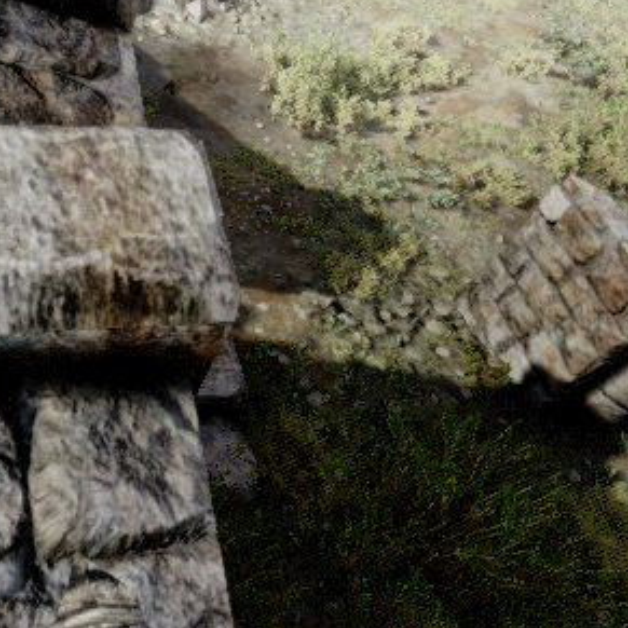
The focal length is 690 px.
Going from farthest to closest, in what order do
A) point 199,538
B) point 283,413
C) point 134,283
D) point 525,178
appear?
1. point 525,178
2. point 283,413
3. point 199,538
4. point 134,283

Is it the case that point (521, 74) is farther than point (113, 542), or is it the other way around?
point (521, 74)

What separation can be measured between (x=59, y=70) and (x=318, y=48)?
353 inches

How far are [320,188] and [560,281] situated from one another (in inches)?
125

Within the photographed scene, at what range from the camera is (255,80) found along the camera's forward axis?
10.0m

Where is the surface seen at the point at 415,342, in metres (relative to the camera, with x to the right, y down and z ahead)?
(0.91, 0.20, 7.17)

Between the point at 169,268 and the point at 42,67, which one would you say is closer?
the point at 169,268

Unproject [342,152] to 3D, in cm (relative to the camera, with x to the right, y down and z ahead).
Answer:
(36, -224, 944)

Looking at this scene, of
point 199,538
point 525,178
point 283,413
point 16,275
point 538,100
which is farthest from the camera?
point 538,100

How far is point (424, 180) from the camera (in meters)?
9.54

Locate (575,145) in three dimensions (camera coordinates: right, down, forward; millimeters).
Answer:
(3382, -2316, 9705)

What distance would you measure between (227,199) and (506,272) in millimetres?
3054

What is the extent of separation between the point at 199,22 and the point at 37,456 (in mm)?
10592

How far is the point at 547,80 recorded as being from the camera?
11.3 metres

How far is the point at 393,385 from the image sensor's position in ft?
21.9

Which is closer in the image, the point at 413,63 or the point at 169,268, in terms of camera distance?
the point at 169,268

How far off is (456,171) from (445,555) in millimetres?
5829

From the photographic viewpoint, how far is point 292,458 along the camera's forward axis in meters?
5.68

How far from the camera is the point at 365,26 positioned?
476 inches

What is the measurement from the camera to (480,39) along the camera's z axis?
1210 cm

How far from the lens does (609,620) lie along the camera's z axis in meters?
5.67

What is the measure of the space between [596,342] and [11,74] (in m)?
5.46

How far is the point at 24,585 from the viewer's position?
1.39 meters
